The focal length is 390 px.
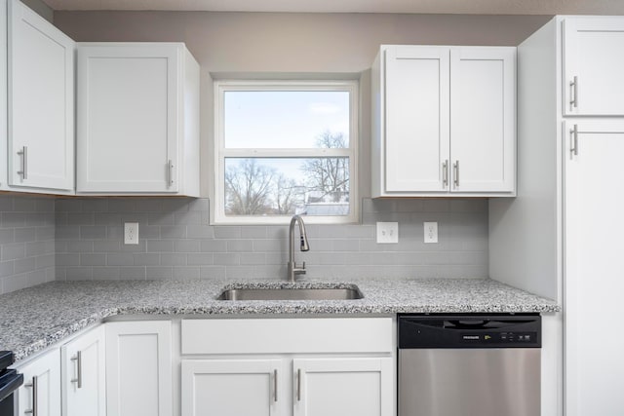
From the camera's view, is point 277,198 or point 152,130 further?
point 277,198

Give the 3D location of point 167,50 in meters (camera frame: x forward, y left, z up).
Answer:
(2.00, 0.73, 0.80)

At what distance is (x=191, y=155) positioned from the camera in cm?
218

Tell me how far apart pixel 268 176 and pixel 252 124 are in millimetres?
349

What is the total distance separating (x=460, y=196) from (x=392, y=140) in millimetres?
461

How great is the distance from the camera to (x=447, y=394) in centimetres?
169

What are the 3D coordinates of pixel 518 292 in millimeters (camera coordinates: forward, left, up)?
(1918, -1003, -413)

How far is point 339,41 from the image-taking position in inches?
93.3

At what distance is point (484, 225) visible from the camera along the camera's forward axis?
2379 millimetres

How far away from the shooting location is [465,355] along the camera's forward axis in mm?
1690

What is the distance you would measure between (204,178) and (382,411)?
1573 mm

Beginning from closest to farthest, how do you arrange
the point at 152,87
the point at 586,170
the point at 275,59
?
the point at 586,170
the point at 152,87
the point at 275,59

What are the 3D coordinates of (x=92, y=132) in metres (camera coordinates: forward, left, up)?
(1.99, 1.11, 0.38)

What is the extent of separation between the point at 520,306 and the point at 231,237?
5.09 feet

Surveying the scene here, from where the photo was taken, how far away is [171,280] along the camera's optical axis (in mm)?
2311

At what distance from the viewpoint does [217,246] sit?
2361 millimetres

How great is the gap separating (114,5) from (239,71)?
0.79m

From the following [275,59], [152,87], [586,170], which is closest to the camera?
[586,170]

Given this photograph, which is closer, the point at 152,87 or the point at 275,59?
the point at 152,87

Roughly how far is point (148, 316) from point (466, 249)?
1.78 m

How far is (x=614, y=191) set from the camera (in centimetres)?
169

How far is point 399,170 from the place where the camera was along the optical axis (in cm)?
204

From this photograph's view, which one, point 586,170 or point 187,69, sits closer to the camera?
point 586,170
